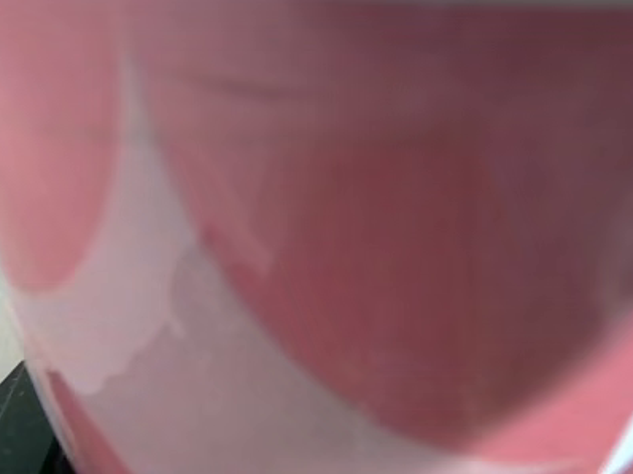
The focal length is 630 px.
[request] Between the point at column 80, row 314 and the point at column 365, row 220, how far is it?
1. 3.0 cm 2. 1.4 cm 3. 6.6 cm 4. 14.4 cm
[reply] 1. 3.0 cm
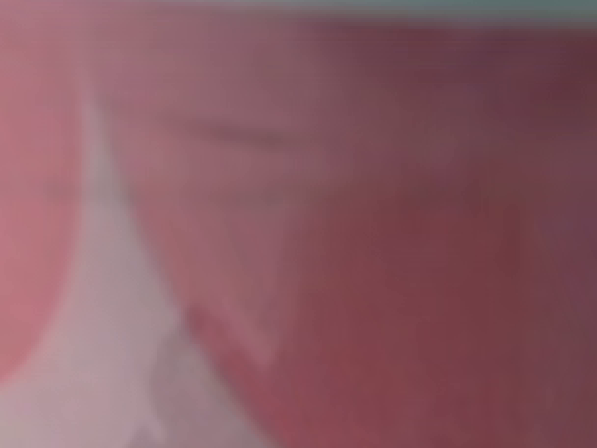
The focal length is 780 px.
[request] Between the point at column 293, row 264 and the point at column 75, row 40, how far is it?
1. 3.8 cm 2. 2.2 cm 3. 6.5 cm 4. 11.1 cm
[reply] 2. 2.2 cm
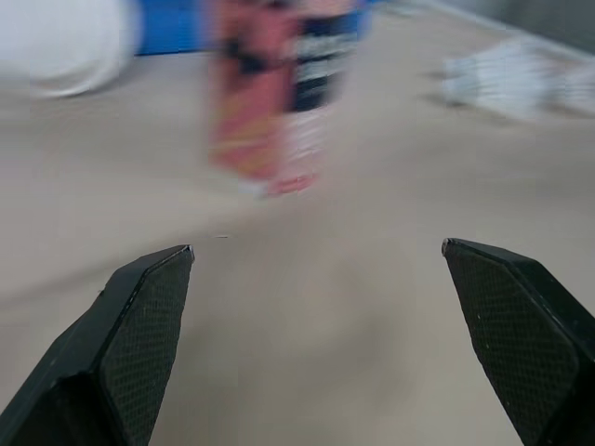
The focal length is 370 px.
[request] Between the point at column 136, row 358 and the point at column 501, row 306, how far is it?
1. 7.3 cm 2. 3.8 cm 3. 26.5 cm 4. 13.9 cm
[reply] 1. 7.3 cm
